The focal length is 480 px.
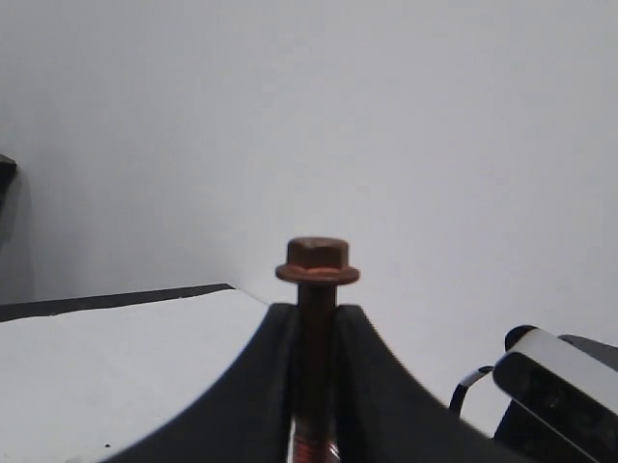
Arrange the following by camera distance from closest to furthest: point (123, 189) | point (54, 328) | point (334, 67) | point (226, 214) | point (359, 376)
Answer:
point (359, 376) < point (54, 328) < point (334, 67) < point (226, 214) < point (123, 189)

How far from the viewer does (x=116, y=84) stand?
116.4cm

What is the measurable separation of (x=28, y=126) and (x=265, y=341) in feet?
4.869

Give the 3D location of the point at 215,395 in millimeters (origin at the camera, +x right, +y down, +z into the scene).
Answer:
(-15, 29, 75)

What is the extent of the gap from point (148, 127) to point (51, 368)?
0.715 meters

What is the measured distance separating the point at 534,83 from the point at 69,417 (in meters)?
0.647

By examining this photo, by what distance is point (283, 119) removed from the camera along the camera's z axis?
893 millimetres

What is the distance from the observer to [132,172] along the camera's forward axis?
1.129 metres

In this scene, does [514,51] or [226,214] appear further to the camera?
[226,214]

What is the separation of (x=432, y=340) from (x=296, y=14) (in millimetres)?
608

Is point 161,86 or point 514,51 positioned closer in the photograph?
point 514,51

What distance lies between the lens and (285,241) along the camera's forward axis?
899 mm

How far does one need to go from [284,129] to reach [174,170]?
31.0cm

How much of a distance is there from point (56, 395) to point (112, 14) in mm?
1004

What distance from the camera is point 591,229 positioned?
23.39 inches

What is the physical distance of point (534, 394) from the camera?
189 millimetres

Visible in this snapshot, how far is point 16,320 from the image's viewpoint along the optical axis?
1.844ft

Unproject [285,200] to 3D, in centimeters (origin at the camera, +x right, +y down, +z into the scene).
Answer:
(-4.6, -2.0, 89.6)

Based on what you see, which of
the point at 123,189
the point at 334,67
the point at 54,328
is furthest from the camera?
the point at 123,189

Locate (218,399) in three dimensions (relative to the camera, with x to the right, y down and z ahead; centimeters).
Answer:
(-1.4, 2.9, 7.4)

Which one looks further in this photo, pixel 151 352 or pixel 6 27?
pixel 6 27

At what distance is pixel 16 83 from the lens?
136.8cm

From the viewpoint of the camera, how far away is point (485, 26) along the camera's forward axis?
0.662 meters
